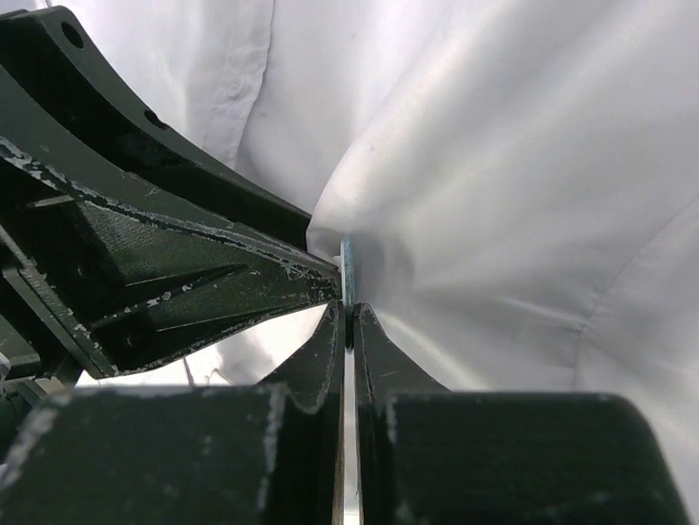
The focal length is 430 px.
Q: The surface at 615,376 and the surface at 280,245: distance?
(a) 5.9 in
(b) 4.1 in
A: (b)
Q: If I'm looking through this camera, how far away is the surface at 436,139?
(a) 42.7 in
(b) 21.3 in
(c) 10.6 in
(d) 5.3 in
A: (d)
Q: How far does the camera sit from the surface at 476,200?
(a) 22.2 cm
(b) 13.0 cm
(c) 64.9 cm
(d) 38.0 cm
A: (b)
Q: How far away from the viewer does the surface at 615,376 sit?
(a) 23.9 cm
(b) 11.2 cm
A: (b)
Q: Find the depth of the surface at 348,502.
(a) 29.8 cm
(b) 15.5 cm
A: (b)
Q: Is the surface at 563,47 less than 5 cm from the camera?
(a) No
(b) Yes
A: (a)
